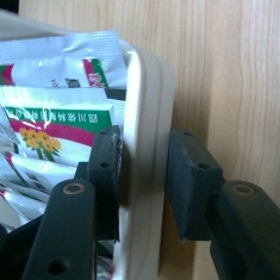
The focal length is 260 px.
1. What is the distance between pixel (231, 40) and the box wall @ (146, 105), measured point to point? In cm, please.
6.8 centimeters
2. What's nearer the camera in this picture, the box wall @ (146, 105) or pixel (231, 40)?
the box wall @ (146, 105)
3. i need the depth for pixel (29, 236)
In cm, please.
6.3 centimeters
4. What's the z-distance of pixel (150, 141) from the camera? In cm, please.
9.0 centimeters
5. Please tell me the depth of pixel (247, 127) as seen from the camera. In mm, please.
118 millimeters
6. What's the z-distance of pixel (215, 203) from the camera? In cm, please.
7.5 centimeters
